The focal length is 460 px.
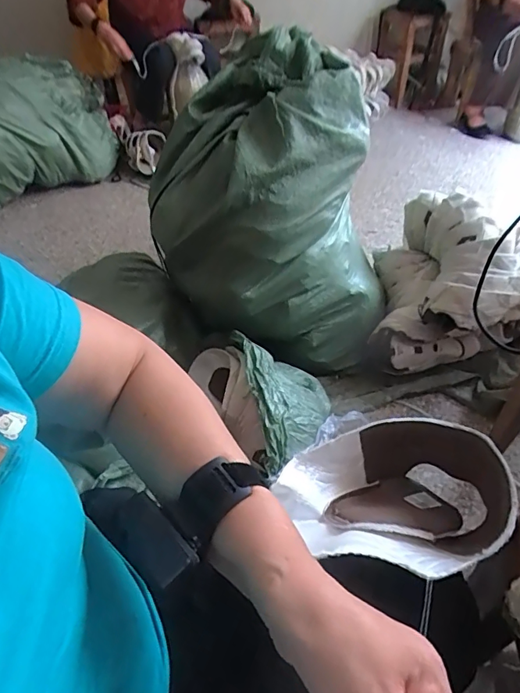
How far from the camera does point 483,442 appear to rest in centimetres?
40.1

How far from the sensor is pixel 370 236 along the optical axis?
1585mm

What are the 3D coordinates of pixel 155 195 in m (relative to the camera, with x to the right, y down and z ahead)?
(-0.212, -0.306, 0.924)

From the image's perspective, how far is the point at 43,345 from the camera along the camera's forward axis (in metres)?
0.281

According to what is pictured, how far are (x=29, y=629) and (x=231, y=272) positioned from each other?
766 millimetres

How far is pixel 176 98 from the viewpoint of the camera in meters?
2.001

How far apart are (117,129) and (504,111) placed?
1823 mm

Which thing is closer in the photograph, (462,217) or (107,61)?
(462,217)

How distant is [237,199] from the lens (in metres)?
0.833

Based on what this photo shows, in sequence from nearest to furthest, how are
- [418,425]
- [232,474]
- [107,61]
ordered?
1. [232,474]
2. [418,425]
3. [107,61]

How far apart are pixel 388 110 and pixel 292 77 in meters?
1.809

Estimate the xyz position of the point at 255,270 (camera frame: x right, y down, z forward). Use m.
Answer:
(-0.010, -0.149, 0.899)

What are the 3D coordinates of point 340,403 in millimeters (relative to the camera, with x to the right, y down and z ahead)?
(177, 124, 1004)

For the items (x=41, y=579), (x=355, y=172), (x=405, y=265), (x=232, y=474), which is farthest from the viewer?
(x=405, y=265)

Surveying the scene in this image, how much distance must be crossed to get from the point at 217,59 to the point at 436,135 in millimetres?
1018

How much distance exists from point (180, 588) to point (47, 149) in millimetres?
1759

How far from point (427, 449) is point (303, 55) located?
0.808 metres

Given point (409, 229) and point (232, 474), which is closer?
point (232, 474)

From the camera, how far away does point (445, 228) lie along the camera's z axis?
102.6 centimetres

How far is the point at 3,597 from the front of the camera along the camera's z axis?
0.189 m

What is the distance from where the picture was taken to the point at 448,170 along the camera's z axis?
6.437 feet

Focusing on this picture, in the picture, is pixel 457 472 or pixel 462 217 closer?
pixel 457 472

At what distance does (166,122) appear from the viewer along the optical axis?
2.186 metres
